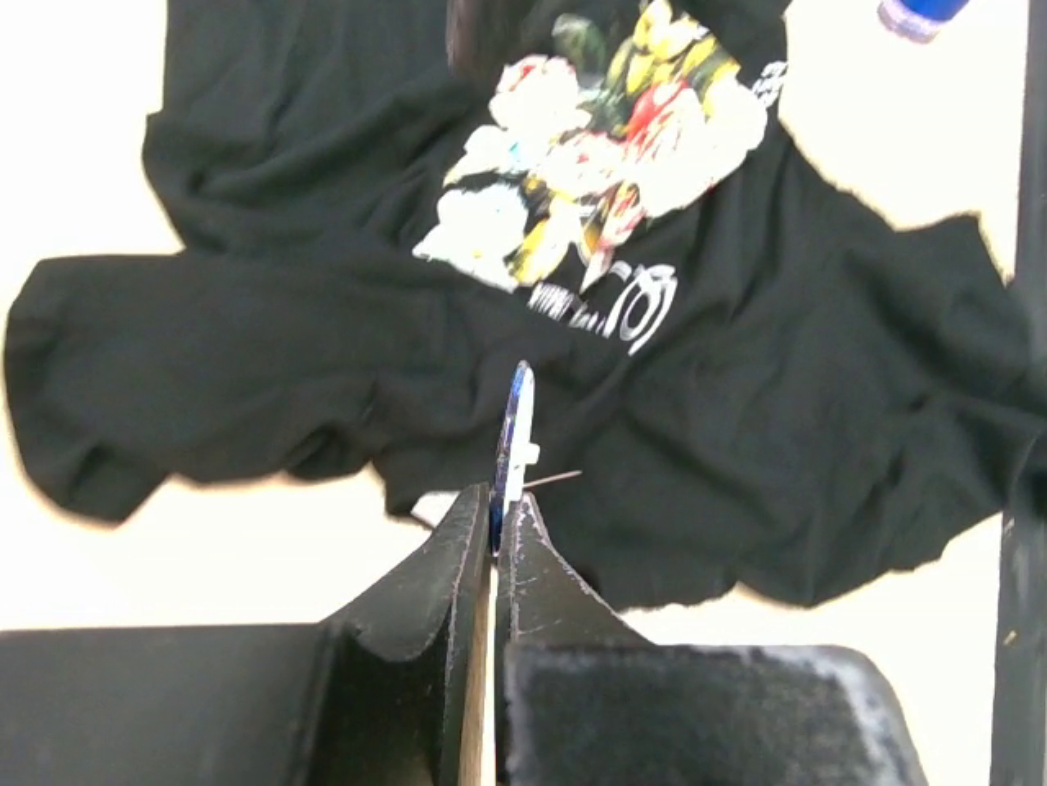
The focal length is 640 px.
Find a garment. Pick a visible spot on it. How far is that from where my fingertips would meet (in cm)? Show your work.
Where the fingertips would meet: pixel (498, 503), depth ≈ 14.8 cm
Garment: pixel (790, 388), depth ≈ 33.5 cm
Forward = object depth − fingertip depth = 33.5 − 14.8 = 18.7 cm
Right of the fingertips ≈ 14.3 cm
Down from the fingertips ≈ -2.9 cm
Straight-line distance = √(forward² + right² + down²) = √(18.7² + 14.3² + (-2.9)²) = 23.7 cm
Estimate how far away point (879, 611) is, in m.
0.317
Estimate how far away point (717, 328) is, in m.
0.338
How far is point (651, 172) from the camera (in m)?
0.348
